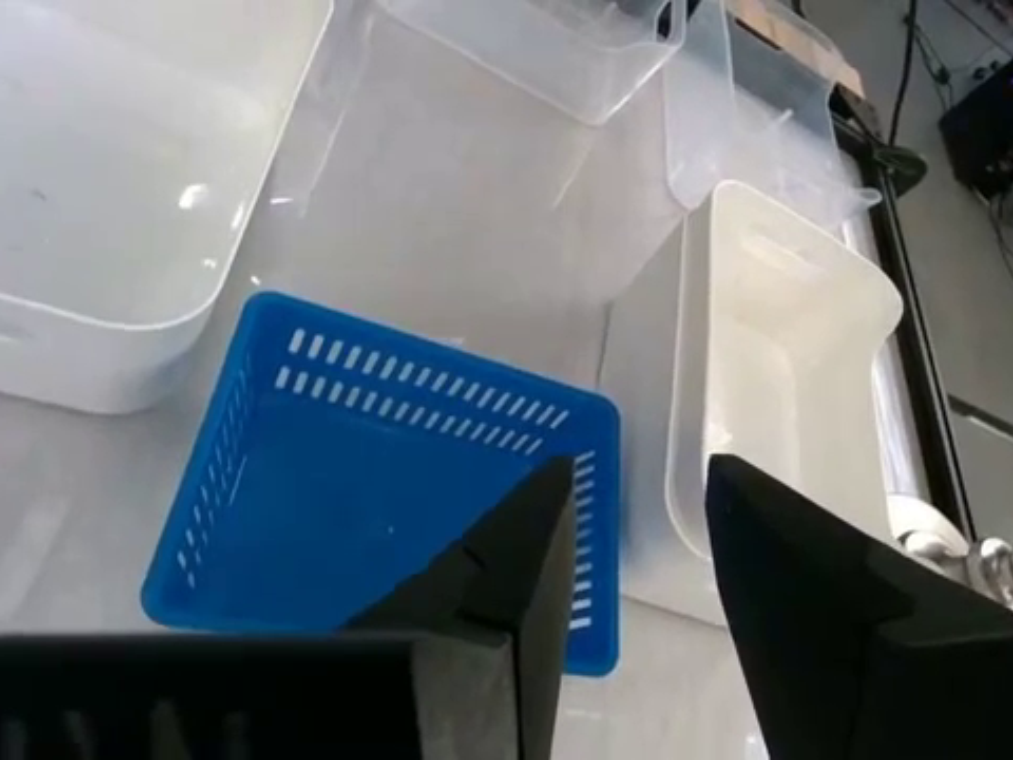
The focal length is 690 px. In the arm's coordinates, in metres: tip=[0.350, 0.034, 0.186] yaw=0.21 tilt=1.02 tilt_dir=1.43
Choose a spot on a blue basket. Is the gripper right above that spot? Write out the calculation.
Blue basket: pixel (374, 431)
Spot straight below the gripper: (367, 671)
Gap right in the image: about -0.014 m
Gap up in the image: about 0.094 m
Image right, in the arm's axes = (cos(yaw), sin(yaw)) = (cos(0.21), sin(0.21)) = (0.978, 0.208)
Image up, in the arm's axes = (-sin(yaw), cos(yaw)) = (-0.208, 0.978)
Move = gap right * image right + gap up * image up = -0.014 * (0.978, 0.208) + 0.094 * (-0.208, 0.978) = (-0.033, 0.089) m
Target = tip + move = (0.350, 0.034) + (-0.033, 0.089) = (0.317, 0.123) m
Length of the move = sqrt((-0.033)^2 + 0.089^2) = 0.095 m
Lined up (within 0.02 m)? 0.095 >= 0.02, so no
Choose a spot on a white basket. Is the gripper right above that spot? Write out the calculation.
White basket: pixel (754, 315)
Spot straight below the gripper: (367, 671)
Gap right in the image: about 0.193 m
Gap up in the image: about 0.216 m
Image right, in the arm's axes = (cos(yaw), sin(yaw)) = (cos(0.21), sin(0.21)) = (0.978, 0.208)
Image up, in the arm's axes = (-sin(yaw), cos(yaw)) = (-0.208, 0.978)
Move = gap right * image right + gap up * image up = 0.193 * (0.978, 0.208) + 0.216 * (-0.208, 0.978) = (0.144, 0.251) m
Target = tip + move = (0.350, 0.034) + (0.144, 0.251) = (0.494, 0.285) m
Length of the move = sqrt(0.144^2 + 0.251^2) = 0.289 m
Lined up (within 0.02 m)? 0.289 >= 0.02, so no
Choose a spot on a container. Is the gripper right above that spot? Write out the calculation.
Container: pixel (106, 104)
Spot straight below the gripper: (367, 671)
Gap right in the image: about -0.153 m
Gap up in the image: about 0.214 m
Image right, in the arm's axes = (cos(yaw), sin(yaw)) = (cos(0.21), sin(0.21)) = (0.978, 0.208)
Image up, in the arm's axes = (-sin(yaw), cos(yaw)) = (-0.208, 0.978)
Move = gap right * image right + gap up * image up = -0.153 * (0.978, 0.208) + 0.214 * (-0.208, 0.978) = (-0.194, 0.177) m
Target = tip + move = (0.350, 0.034) + (-0.194, 0.177) = (0.156, 0.211) m
Length of the move = sqrt((-0.194)^2 + 0.177^2) = 0.263 m
Lined up (within 0.02 m)? 0.263 >= 0.02, so no
